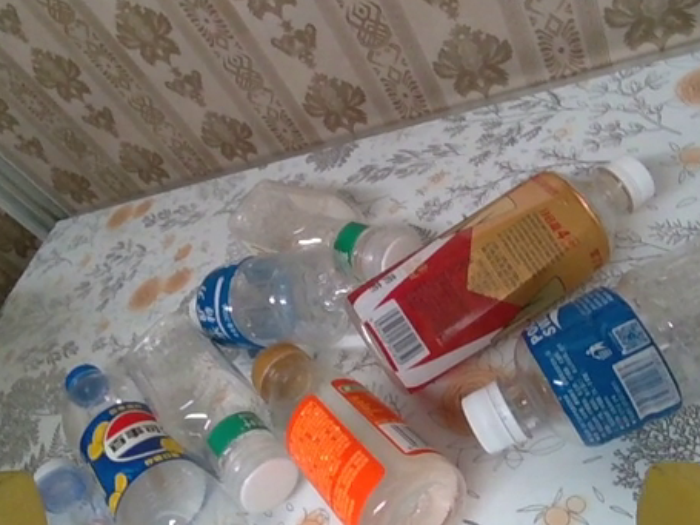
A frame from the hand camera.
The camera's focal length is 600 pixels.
Turn the image a quarter turn counterclockwise. Which of the red-label bottle near [483, 274] or the orange-label bottle near [368, 467] would then be further right?

the orange-label bottle

Would the orange-label bottle near [368, 467] have to shift right in the image to move horizontally toward the red-label bottle near [483, 274]?

yes

Seen from the camera, in which direction would pushing the red-label bottle near [483, 274] sideways first bring it nearer to the orange-label bottle near [368, 467]: left or right?

left

